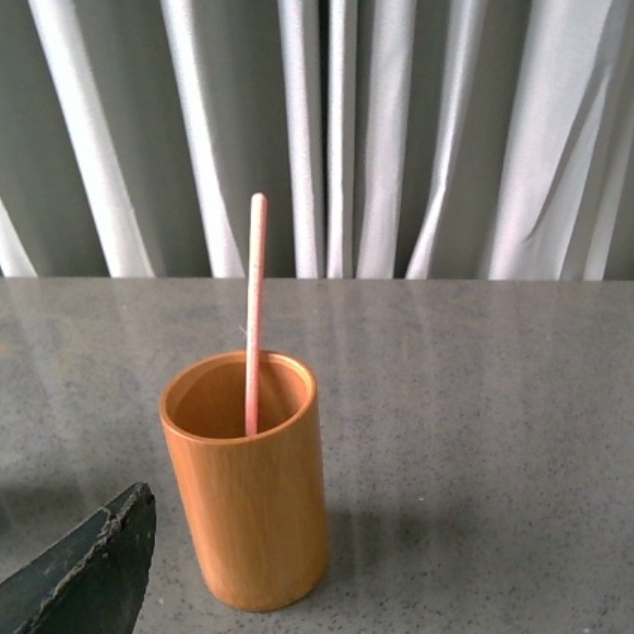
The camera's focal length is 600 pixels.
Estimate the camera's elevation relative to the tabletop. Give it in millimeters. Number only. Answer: 310
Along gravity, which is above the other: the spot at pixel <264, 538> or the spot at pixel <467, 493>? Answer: spot at pixel <264, 538>
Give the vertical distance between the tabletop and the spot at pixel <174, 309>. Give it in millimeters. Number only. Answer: 0
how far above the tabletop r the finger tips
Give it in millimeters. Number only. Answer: 236
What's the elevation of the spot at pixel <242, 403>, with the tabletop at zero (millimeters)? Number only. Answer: 97
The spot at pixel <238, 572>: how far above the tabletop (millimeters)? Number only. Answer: 36
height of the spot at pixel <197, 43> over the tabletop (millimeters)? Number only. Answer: 254
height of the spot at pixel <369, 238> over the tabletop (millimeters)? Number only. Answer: 52
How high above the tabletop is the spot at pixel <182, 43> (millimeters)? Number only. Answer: 254
